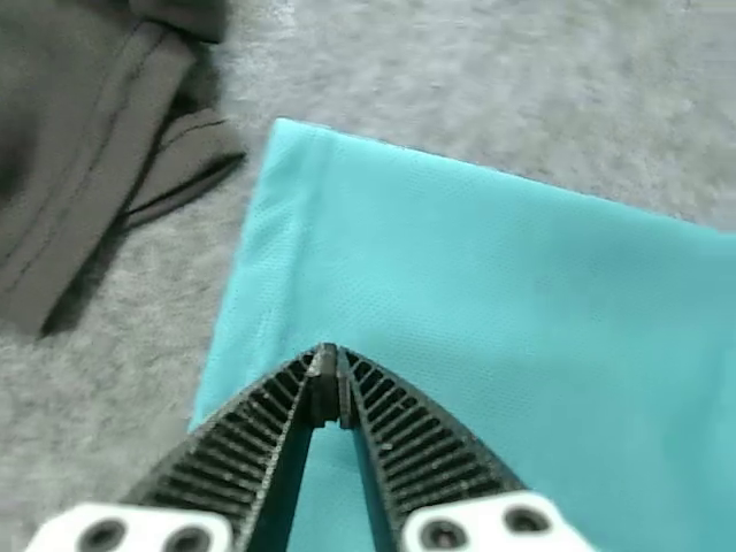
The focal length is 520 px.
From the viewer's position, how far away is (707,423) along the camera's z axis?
6.43 inches

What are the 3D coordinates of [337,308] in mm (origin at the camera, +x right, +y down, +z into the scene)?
(-6, 11, 156)

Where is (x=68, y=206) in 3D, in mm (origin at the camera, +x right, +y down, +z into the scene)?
(-78, -18, 144)

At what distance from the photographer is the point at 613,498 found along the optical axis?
0.506 feet

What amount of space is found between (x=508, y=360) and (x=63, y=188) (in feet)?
0.448

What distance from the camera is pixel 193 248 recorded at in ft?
0.507

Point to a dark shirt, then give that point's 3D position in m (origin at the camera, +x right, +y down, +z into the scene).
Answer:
(81, 138), at (-0.076, -0.037, 0.145)

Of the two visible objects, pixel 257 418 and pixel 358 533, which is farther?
pixel 358 533

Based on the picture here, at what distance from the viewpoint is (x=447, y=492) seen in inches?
3.22

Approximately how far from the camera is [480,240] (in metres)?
0.167

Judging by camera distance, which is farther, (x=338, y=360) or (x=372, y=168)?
(x=372, y=168)

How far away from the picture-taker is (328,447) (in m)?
0.145

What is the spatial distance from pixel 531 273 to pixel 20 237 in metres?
0.148

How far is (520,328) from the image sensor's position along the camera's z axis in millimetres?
162

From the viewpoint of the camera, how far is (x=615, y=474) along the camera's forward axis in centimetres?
15.6

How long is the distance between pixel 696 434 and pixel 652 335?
1.27 inches

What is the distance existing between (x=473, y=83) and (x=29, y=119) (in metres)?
0.135

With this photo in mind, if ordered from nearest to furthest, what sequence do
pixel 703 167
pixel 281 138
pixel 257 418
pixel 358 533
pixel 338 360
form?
pixel 257 418 → pixel 338 360 → pixel 358 533 → pixel 281 138 → pixel 703 167
